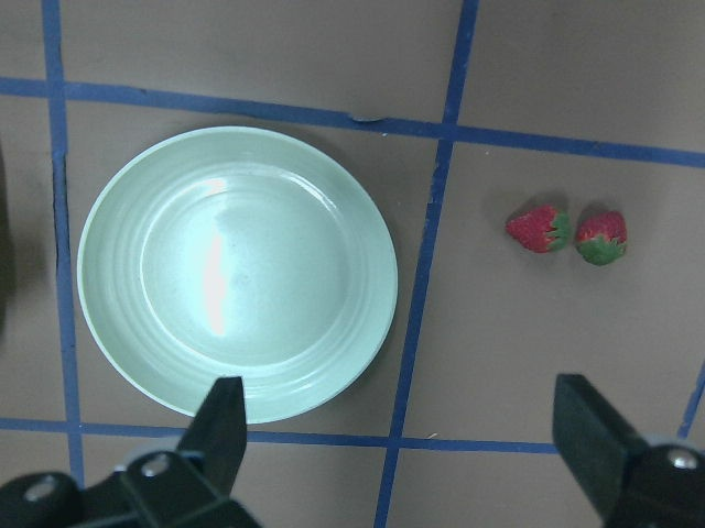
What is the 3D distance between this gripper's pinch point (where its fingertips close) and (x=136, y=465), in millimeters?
82

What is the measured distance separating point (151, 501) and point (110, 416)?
0.331 metres

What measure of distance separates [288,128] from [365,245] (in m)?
0.088

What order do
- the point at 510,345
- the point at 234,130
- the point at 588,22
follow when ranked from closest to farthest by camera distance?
1. the point at 234,130
2. the point at 588,22
3. the point at 510,345

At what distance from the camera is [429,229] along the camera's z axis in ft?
1.140

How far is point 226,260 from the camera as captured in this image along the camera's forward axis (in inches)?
13.22

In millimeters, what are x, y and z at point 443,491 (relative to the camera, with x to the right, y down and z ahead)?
(67, 188, 422)

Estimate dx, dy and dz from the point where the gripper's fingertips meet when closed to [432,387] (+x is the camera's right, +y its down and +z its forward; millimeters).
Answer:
(42, 56, 229)

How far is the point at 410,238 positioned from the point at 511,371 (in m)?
0.134

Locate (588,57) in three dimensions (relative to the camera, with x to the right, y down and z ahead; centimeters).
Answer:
(14.1, -12.7, 31.9)

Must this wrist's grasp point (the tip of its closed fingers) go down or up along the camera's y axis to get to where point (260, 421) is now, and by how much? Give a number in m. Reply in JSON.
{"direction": "down", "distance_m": 0.071}

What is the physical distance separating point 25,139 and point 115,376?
0.168m

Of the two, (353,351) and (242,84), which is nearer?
(242,84)

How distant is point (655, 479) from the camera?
9.3cm

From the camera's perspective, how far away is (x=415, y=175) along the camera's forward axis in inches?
13.18

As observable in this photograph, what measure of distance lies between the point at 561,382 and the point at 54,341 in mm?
342

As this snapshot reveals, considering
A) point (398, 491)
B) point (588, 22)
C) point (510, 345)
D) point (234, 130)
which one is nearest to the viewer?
point (234, 130)

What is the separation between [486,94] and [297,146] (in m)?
0.123

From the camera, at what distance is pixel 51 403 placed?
369 millimetres

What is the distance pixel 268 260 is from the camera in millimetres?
338

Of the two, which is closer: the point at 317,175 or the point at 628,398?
the point at 317,175

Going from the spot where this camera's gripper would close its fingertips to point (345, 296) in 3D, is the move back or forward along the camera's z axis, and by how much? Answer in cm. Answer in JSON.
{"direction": "forward", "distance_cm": 18.9}

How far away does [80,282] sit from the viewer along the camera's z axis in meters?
0.312

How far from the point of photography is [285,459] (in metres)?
0.399

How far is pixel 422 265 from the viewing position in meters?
0.356

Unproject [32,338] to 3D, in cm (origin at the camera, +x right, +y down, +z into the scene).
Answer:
(-22.5, 5.2, 35.2)

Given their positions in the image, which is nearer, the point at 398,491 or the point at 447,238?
the point at 447,238
